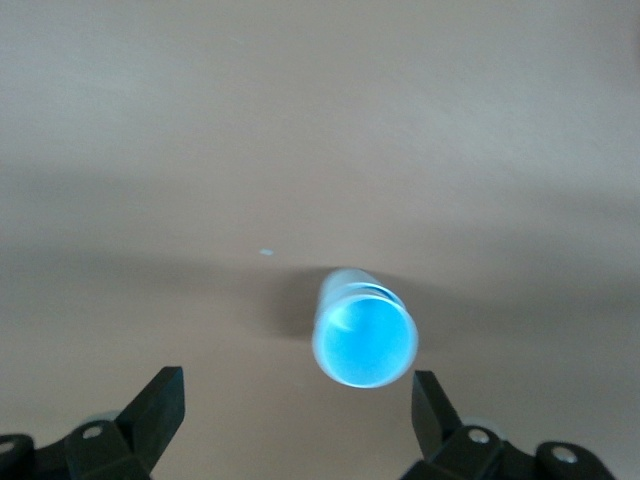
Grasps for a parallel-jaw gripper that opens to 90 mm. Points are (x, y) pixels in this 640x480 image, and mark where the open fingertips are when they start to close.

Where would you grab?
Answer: [[309, 313], [392, 284]]

